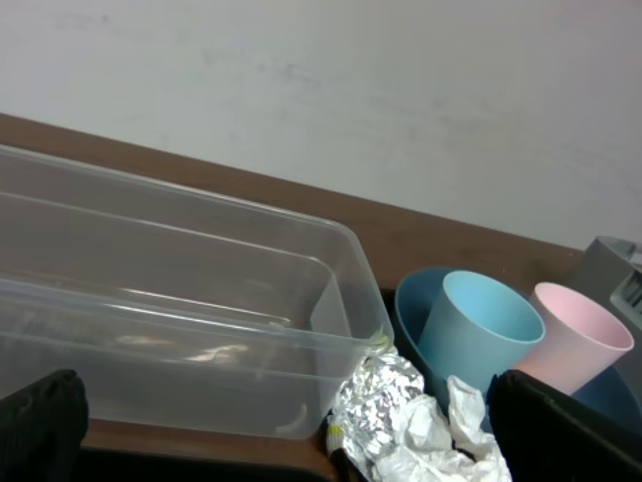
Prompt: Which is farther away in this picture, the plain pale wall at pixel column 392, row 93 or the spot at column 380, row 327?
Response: the plain pale wall at pixel column 392, row 93

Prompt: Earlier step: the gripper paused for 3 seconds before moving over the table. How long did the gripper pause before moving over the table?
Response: It paused for 3 seconds.

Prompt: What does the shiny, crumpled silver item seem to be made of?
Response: It seems to be made of metal foil.

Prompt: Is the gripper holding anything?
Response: No, it doesn't appear to be holding anything.

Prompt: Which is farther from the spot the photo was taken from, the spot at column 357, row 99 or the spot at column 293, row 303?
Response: the spot at column 357, row 99

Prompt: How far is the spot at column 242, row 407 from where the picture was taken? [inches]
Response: about 9.8 in

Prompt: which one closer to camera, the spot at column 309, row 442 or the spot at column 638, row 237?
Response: the spot at column 309, row 442

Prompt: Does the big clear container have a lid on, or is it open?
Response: Open, no lid

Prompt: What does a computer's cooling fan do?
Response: It moves air through the computer to carry heat away from its parts.

